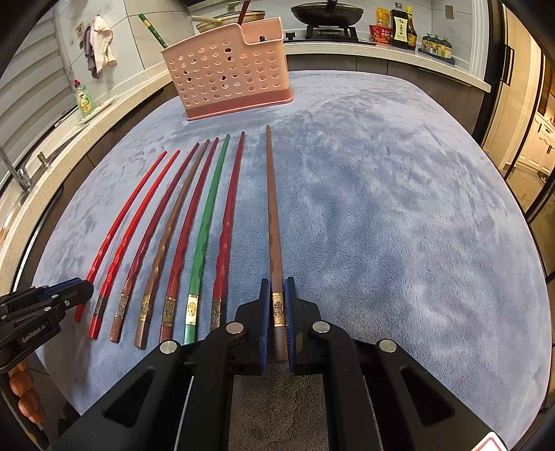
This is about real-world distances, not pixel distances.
Query: Next, the distance between the spot at (406,317) and the spot at (286,137). Answer in a sentence.
Result: The segment joining the spot at (406,317) and the spot at (286,137) has a length of 20.2 cm.
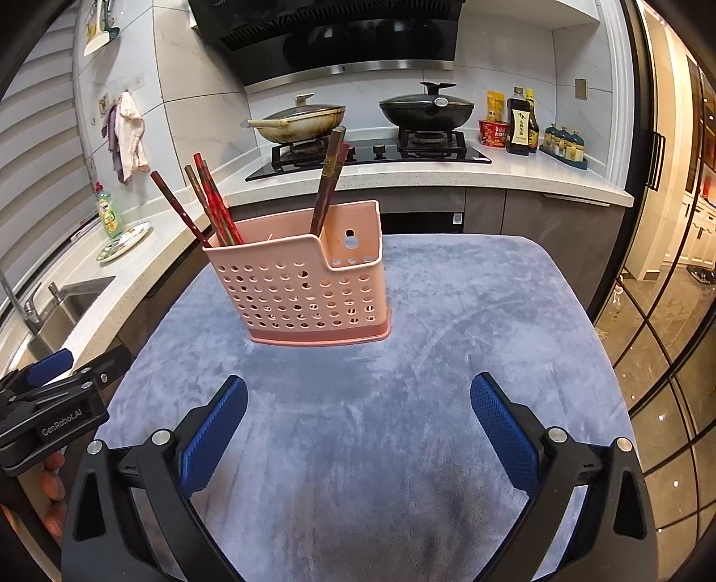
Query: Next, the distance between the spot at (172,503) and the spot at (478,193). Answer in a sentence.
Result: The segment joining the spot at (172,503) and the spot at (478,193) has a length of 78.4 cm.
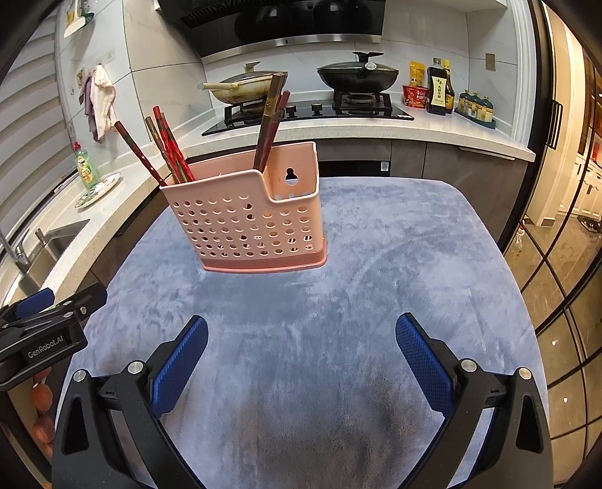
Query: Next, the distance between the spot at (434,85) and the spot at (189,228). Answer in a sentence.
Result: The segment joining the spot at (434,85) and the spot at (189,228) has a length of 101.7 cm.
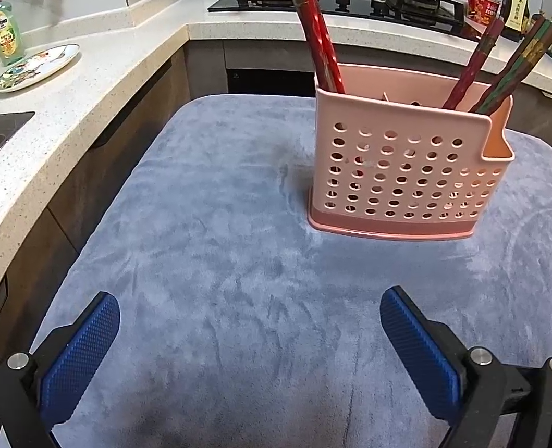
Query: Next, the distance between the spot at (486,171) and the spot at (21,176). Answer in a sentence.
Result: The segment joining the spot at (486,171) and the spot at (21,176) has a length of 45.2 cm.
